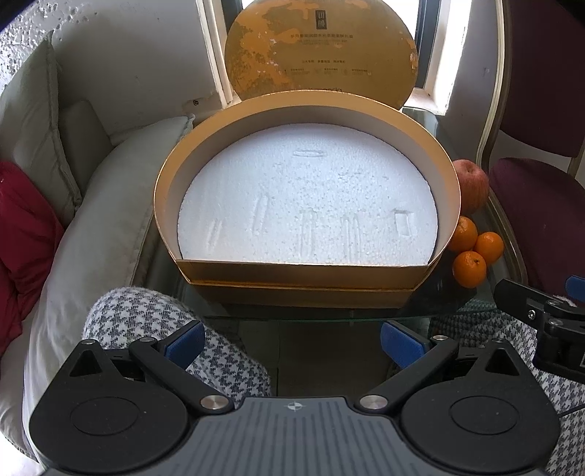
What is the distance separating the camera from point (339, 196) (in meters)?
0.34

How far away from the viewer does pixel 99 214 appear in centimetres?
36.9

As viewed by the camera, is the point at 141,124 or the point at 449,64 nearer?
the point at 449,64

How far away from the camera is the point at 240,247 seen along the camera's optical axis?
0.31m

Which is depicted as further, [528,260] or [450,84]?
[450,84]

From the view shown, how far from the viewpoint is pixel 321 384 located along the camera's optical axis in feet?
1.92

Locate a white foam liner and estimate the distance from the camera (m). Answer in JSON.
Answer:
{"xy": [307, 205], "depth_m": 0.335}

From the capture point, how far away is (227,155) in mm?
398

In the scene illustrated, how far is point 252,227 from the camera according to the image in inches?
12.68

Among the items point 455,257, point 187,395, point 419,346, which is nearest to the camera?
point 187,395

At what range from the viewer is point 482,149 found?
0.47m

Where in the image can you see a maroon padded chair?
[545, 205]

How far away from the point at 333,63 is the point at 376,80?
84mm

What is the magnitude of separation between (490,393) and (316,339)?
613 mm

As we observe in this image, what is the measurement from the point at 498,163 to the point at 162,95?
0.77 m

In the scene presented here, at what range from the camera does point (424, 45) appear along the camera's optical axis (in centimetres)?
47.9

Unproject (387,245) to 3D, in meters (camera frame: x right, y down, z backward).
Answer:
(0.104, -0.011, -0.299)

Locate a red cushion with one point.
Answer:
(22, 234)

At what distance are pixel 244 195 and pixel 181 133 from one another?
241 mm

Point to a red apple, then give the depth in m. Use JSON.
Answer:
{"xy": [472, 185], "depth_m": 0.302}

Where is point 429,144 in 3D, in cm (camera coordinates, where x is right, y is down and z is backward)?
(18.2, -15.3, -31.9)
